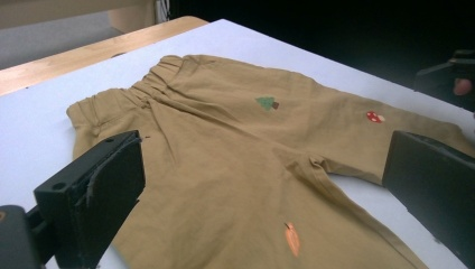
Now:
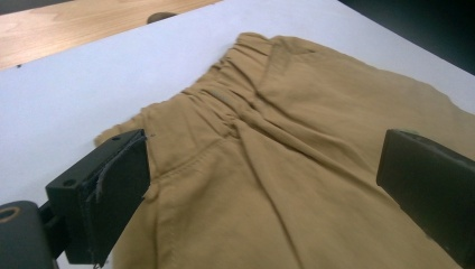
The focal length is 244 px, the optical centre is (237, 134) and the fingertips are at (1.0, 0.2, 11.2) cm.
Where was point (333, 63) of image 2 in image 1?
[227, 67]
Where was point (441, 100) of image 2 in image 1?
[306, 81]
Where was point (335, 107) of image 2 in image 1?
[220, 89]
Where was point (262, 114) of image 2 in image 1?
[169, 96]
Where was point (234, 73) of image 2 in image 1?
[154, 77]
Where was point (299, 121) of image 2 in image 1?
[192, 98]
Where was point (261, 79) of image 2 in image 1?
[171, 79]
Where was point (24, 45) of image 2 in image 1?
[29, 80]
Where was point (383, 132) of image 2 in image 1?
[251, 100]
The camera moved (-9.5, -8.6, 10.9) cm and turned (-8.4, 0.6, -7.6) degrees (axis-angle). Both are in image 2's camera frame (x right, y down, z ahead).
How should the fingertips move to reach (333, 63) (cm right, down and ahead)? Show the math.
Same point in image 1: (227, 67)
Lens distortion: small
Without the rotation = (227, 67) rotated by (8.4, -0.6, 7.6) degrees = (236, 26)
Parallax in x = 236 - 333 = -97 px
Pixels from centre = 236 - 237 = -1 px
Depth = (focal length · move right - pixels from centre · move ahead) / parallax = (244 · (-9.5) - (-1) · 10.9) / (-97) = (-2318 - (-10.9)) / (-97) = -2307.1 / (-97) = 23.8 cm
Right of the camera = (x - centre x) · depth / focal length = (333 - 237) · 23.8 / 244 = 9.4 cm
Down from the camera = (y - centre y) · depth / focal length = (63 - 134) · 23.8 / 244 = -6.9 cm
Offset = (right, down, depth) - fingertips = (9.4, -6.9, 23.8) - (1.0, 0.2, 11.2) = (8.4, -7.1, 12.6) cm
Would closing now pinch that exact spot? no
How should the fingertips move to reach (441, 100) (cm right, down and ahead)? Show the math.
Same point in image 1: (306, 81)
Lens distortion: small
Without the rotation = (306, 81) rotated by (8.4, -0.6, 7.6) degrees = (315, 52)
Parallax in x = 315 - 441 = -126 px
Pixels from centre = 315 - 237 = 78 px
Depth = (focal length · move right - pixels from centre · move ahead) / parallax = (244 · (-9.5) - 78 · 10.9) / (-126) = (-2318 - 850.2) / (-126) = -3168.2 / (-126) = 25.1 cm
Right of the camera ≈ 21.3 cm
Down from the camera ≈ -3.6 cm
Offset = (right, down, depth) - fingertips = (21.3, -3.6, 25.1) - (1.0, 0.2, 11.2) = (20.3, -3.8, 13.9) cm
Would closing now pinch that exact spot? no
